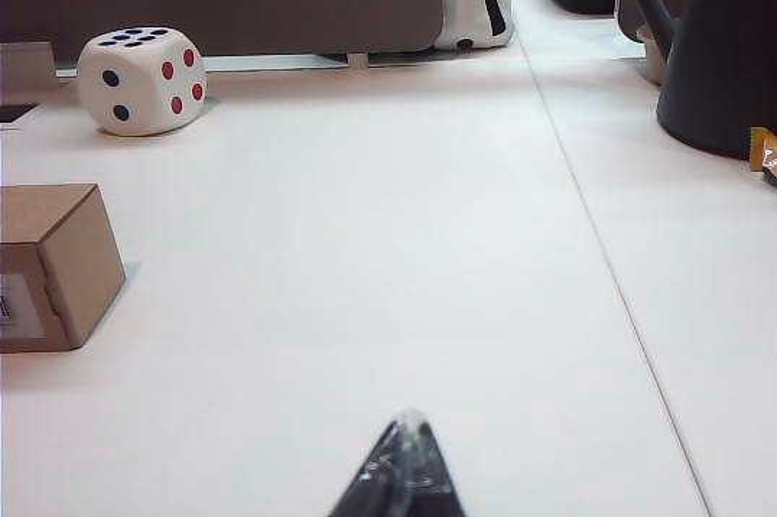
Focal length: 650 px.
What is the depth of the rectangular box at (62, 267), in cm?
35.5
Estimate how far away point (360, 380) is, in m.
0.323
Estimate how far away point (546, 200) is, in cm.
48.0
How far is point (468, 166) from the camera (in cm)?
53.1
